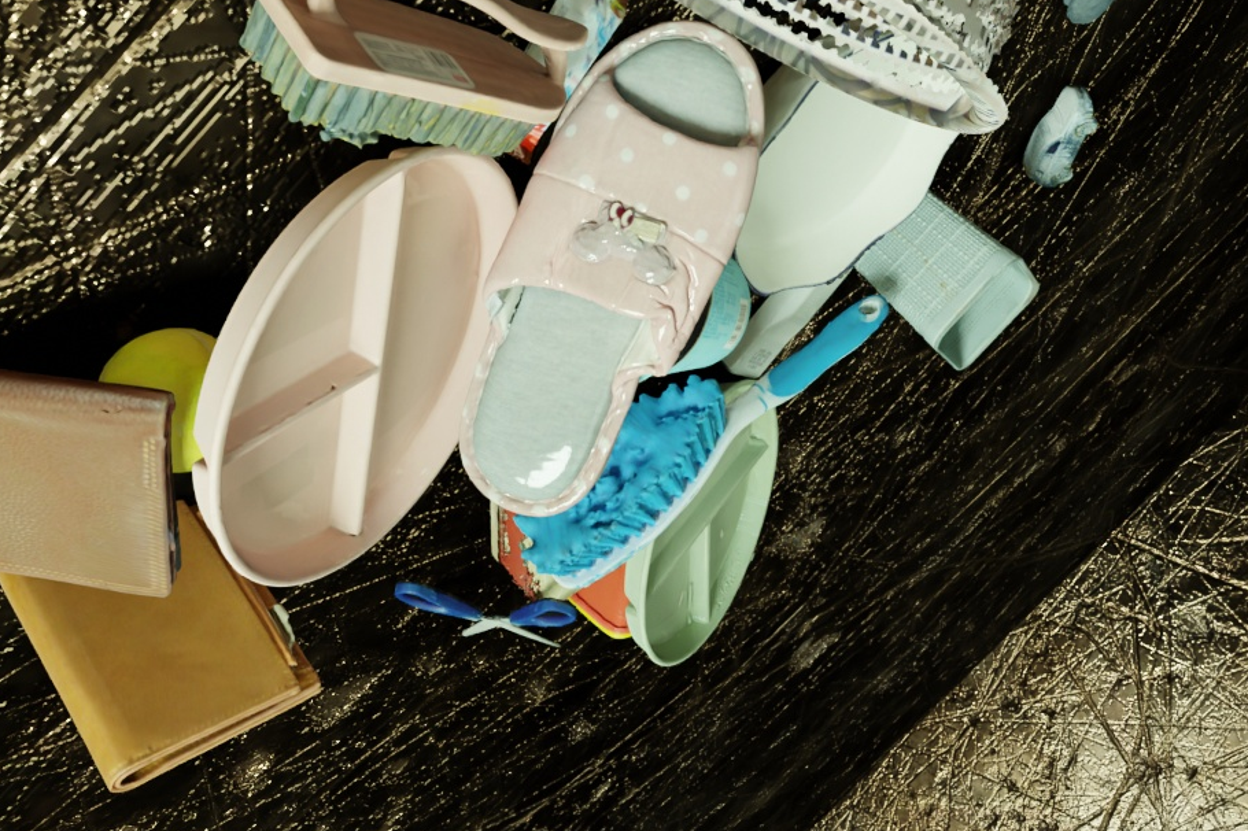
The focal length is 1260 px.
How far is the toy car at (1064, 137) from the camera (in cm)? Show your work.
Edge pixels: (1085, 89), (1037, 183)
Actual span ≈ 8.6 cm
Span in the image = √((1085 − 1037)² + (183 − 89)²) = 106 px
Depth = focal length × actual span ÷ span in the image = 1260 × 8.6 ÷ 106 = 102.2 cm
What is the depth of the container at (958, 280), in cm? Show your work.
Edge pixels: (898, 223), (1004, 329)
Actual span ≈ 11.4 cm
Span in the image = √((1004 − 898)² + (329 − 223)²) = 150 px
Depth = focal length × actual span ÷ span in the image = 1260 × 11.4 ÷ 150 = 95.8 cm
